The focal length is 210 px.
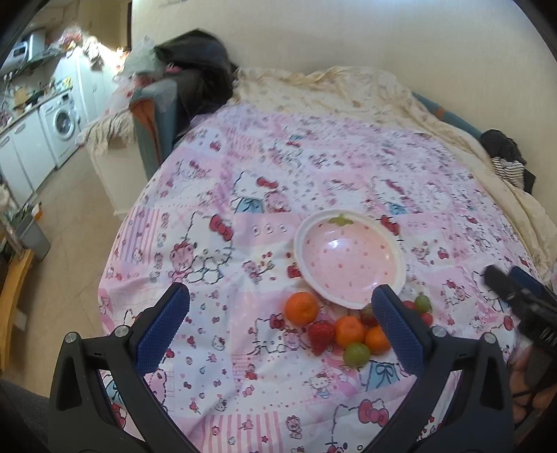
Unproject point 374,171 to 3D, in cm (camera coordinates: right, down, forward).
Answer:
(25.4, -14.1, 52.9)

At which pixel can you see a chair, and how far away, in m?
(167,111), 0.421 m

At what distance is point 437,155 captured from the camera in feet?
2.32

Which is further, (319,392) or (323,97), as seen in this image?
(323,97)

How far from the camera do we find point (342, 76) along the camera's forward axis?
1.15 metres

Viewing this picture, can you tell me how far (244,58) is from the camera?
1.17 metres

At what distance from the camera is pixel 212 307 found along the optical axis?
0.24m

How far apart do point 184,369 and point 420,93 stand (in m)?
1.82

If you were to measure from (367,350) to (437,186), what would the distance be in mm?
562

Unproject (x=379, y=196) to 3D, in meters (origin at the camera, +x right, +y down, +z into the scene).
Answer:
(0.231, -0.064, 0.461)

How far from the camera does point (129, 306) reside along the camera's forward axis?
22.2cm

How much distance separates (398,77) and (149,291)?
6.464 ft

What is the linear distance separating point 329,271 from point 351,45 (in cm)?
171.5

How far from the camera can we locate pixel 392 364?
204mm

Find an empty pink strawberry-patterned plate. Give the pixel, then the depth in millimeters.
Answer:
(352,260), 350 millimeters

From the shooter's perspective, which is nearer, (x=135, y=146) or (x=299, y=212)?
(x=299, y=212)

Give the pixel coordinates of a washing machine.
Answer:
(63, 124)

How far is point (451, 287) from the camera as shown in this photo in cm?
28.7

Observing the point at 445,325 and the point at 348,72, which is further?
the point at 348,72

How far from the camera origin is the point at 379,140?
682 millimetres
